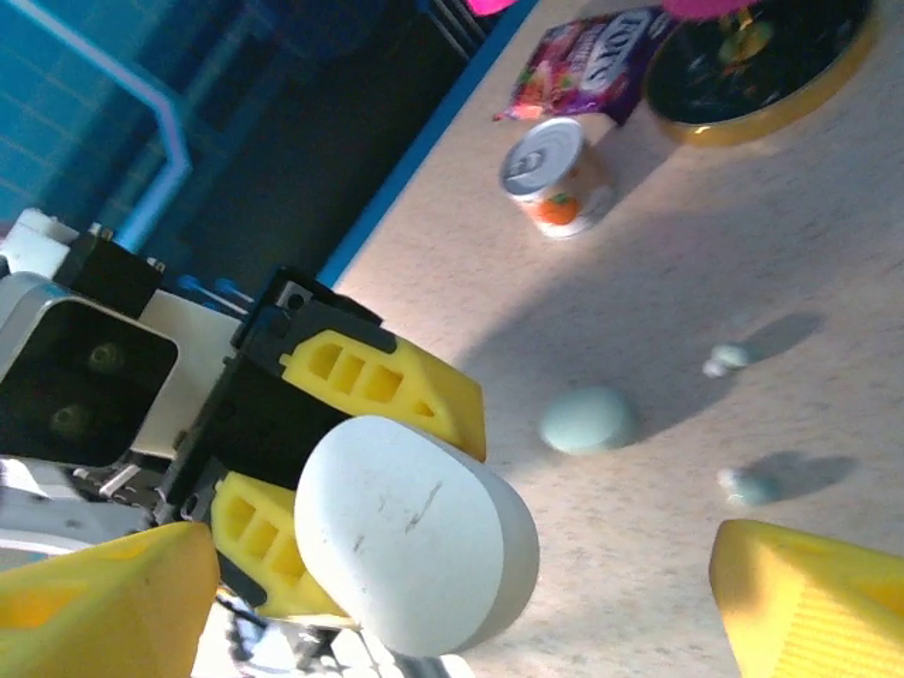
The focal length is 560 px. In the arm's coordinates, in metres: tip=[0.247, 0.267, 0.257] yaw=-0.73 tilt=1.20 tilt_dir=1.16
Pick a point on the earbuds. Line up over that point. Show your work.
Earbuds: pixel (728, 358)
Spot straight below the gripper: (512, 567)
Offset right in the image ≈ 0.014 m
Offset up in the image ≈ 0.155 m
Image right, in the arm's axes = (cos(yaw), sin(yaw)) = (cos(-0.73), sin(-0.73)) = (0.745, -0.667)
Image up, in the arm's axes = (-sin(yaw), cos(yaw)) = (0.667, 0.745)
Move = offset right × image right + offset up × image up = 0.014 × (0.745, -0.667) + 0.155 × (0.667, 0.745) = (0.114, 0.106) m
Target = tip + move = (0.247, 0.267) + (0.114, 0.106) = (0.361, 0.373) m
Distance to move = √(0.114² + 0.106²) = 0.156 m
Lined up to begin with (within 0.02 m)? 0.156 ≥ 0.02, so no
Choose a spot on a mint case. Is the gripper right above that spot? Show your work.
Mint case: pixel (589, 420)
Spot straight below the gripper: (512, 567)
Offset right in the image ≈ -0.071 m, after correcting for the viewing angle (in raw pixels, the point is right of the landing spot)
Offset up in the image ≈ 0.138 m
Image right, in the arm's axes = (cos(yaw), sin(yaw)) = (cos(-0.73), sin(-0.73)) = (0.745, -0.667)
Image up, in the arm's axes = (-sin(yaw), cos(yaw)) = (0.667, 0.745)
Move = offset right × image right + offset up × image up = -0.071 × (0.745, -0.667) + 0.138 × (0.667, 0.745) = (0.039, 0.150) m
Target = tip + move = (0.247, 0.267) + (0.039, 0.150) = (0.286, 0.417) m
Distance to move = √(0.039² + 0.150²) = 0.155 m
Lined up (within 0.02 m)? 0.155 ≥ 0.02, so no
